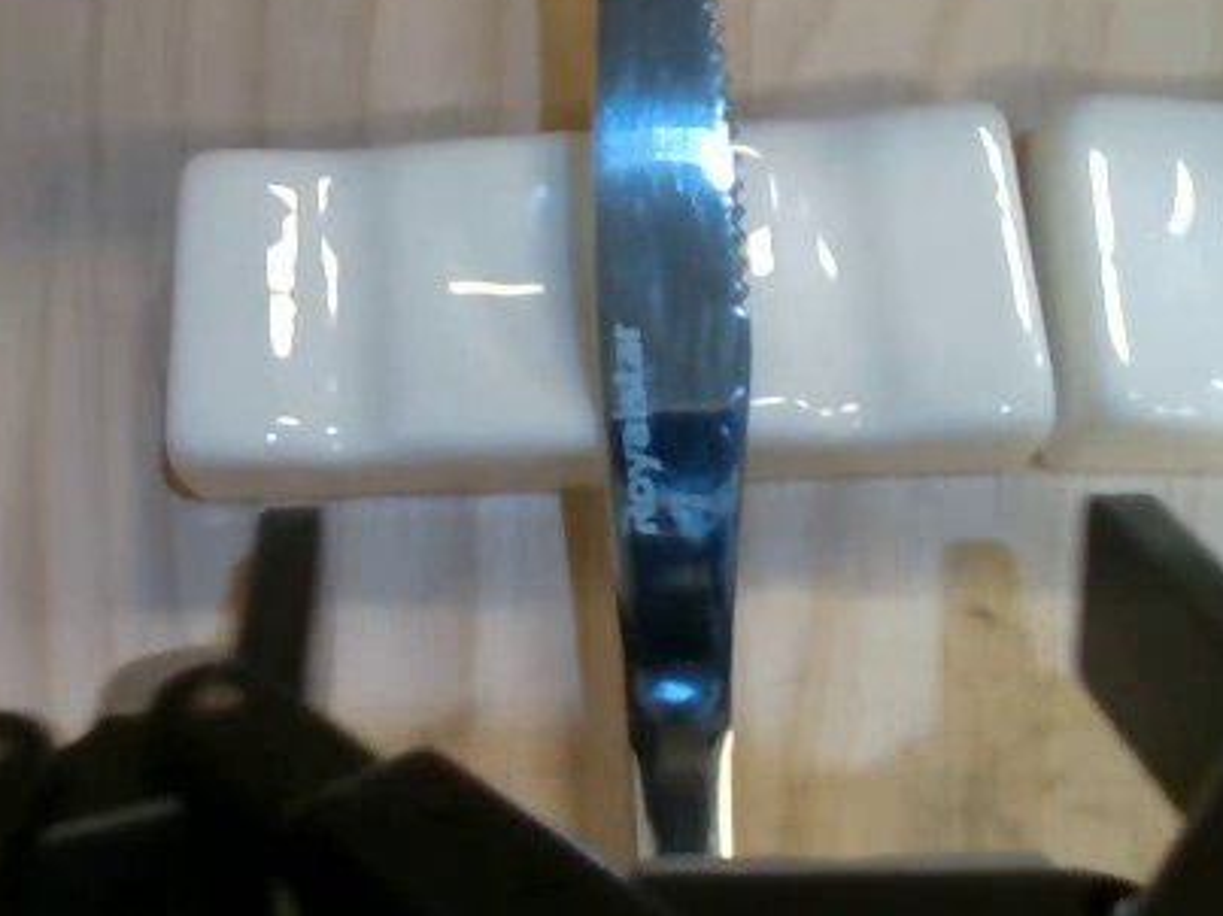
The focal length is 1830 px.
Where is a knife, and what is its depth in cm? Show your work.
Pixel: (675, 335)
Edge pixels: (596, 298), (744, 288)
Size in the image = √((744 - 596)² + (298 - 288)²) = 148 px
True size ≈ 1.7 cm
Depth = focal length × true size / size in the image = 1830 × 1.7 / 148 = 21.0 cm
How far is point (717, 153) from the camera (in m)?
0.224
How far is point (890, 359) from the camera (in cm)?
21.8
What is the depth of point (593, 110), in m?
0.230
